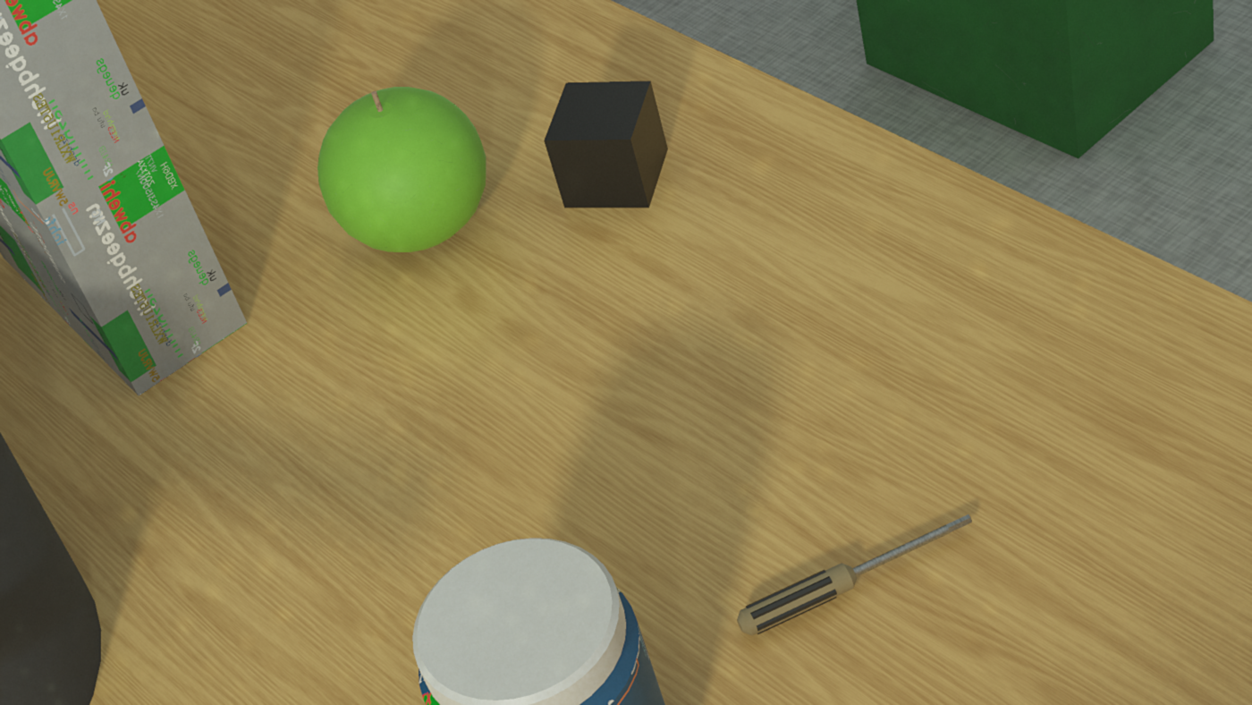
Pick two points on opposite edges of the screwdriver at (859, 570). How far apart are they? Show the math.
Real size ≈ 10.0 cm
Endpoints: (739, 626), (971, 518)
Size in the image = √((971 − 739)² + (626 − 518)²) = 256 px
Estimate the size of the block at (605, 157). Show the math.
Real size ≈ 5.9 cm
Endpoints: (604, 81), (607, 207)
Size in the image = √((607 − 604)² + (207 − 81)²) = 126 px
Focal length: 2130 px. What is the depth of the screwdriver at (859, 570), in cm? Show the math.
Distance from the camera = focal length × real size / size in the image = 2130 × 10.0 / 256 = 83.2 cm
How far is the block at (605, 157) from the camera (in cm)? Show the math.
Distance from the camera = focal length × real size / size in the image = 2130 × 5.9 / 126 = 99.7 cm
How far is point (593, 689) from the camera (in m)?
0.700
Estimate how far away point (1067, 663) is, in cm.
77.5
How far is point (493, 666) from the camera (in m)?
0.701
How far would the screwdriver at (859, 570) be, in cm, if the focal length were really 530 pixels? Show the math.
Distance from the camera = focal length × real size / size in the image = 530 × 10.0 / 256 = 20.7 cm
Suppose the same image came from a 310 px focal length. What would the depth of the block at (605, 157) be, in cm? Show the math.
Distance from the camera = focal length × real size / size in the image = 310 × 5.9 / 126 = 14.5 cm
